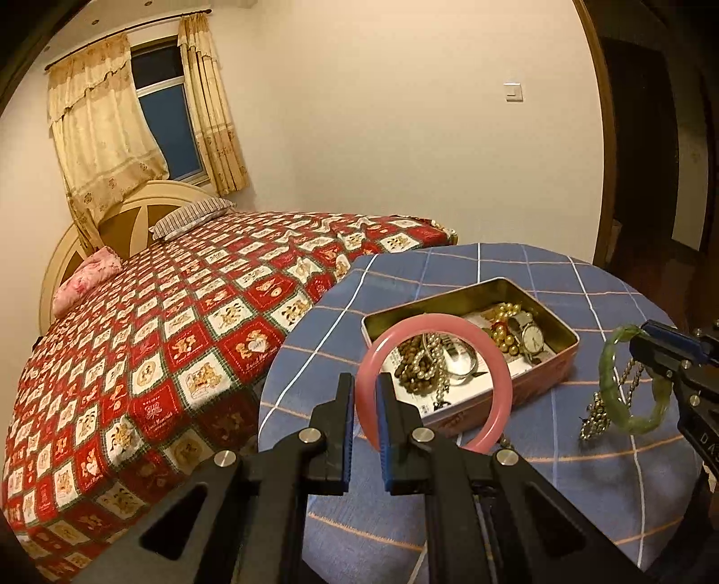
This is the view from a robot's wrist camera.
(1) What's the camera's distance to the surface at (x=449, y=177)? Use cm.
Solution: 138.3cm.
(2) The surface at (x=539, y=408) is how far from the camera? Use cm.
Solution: 21.6cm.
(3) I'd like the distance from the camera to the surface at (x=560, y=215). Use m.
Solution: 1.059m.
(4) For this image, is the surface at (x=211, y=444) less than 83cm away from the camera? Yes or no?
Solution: Yes.
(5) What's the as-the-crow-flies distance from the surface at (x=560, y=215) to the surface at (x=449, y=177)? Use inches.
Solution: 25.7in.
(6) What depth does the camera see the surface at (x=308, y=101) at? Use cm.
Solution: 167.2cm.
